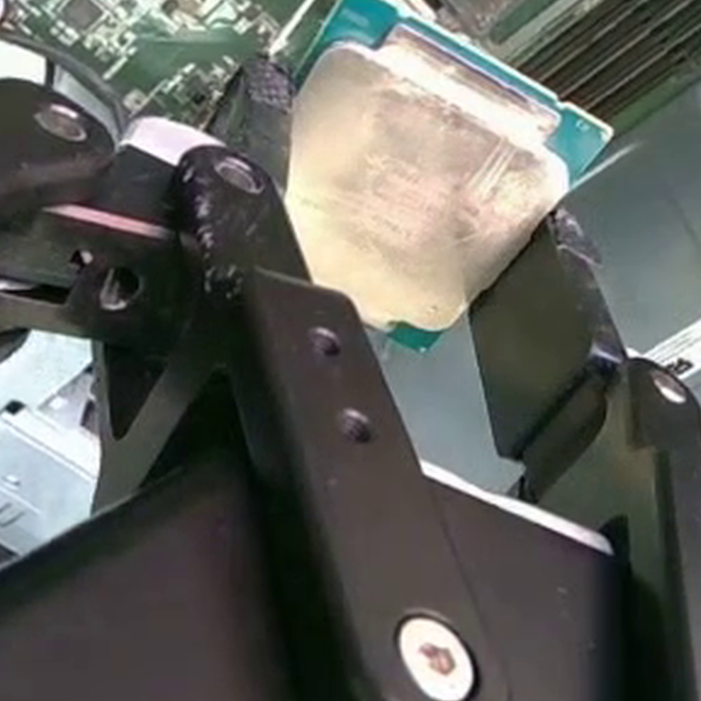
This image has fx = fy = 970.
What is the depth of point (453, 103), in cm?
13.5
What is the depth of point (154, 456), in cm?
9.5
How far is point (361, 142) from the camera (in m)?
0.139
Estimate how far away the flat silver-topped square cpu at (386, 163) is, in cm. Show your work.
True size ≈ 4.1 cm
Endpoints: (293, 108), (523, 245)
Size in the image = sqrt((523 - 293)^2 + (245 - 108)^2) = 268 px
Depth = focal length * true size / size in the image = 970 * 4.1 / 268 = 14.8 cm
